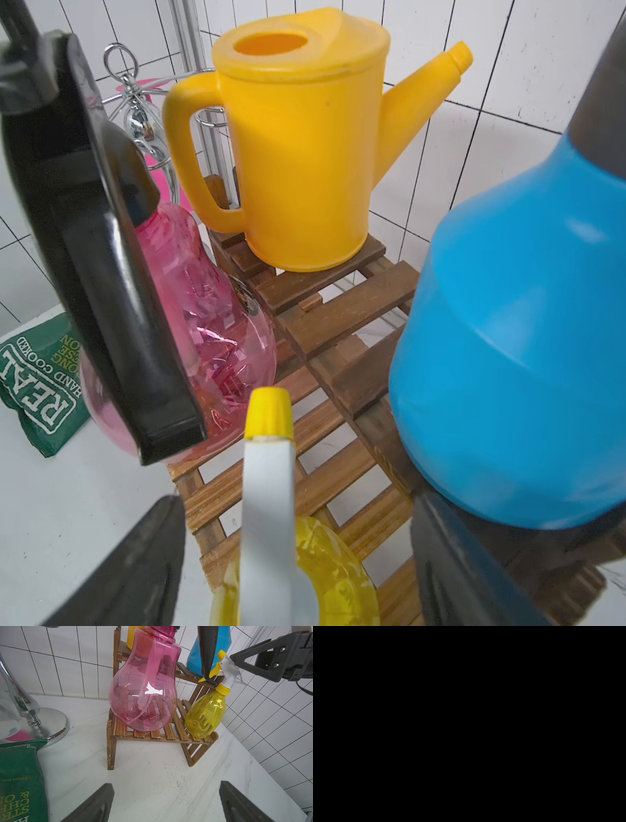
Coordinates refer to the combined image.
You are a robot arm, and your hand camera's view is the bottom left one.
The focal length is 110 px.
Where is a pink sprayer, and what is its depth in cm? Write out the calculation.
Pixel: (144, 693)
Edge pixels: (121, 668), (176, 693)
Size in pixels = sqrt((176 - 121)**2 + (693 - 668)**2) = 60 px
Real size ~ 11.1 cm
Distance from the camera = focal length * real size / size in pixels = 110 * 11.1 / 60 = 20.4 cm
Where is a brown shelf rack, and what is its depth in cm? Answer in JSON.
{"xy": [152, 736], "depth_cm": 25.7}
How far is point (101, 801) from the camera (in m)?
0.079
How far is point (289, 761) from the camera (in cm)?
53.1
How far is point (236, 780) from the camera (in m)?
0.458
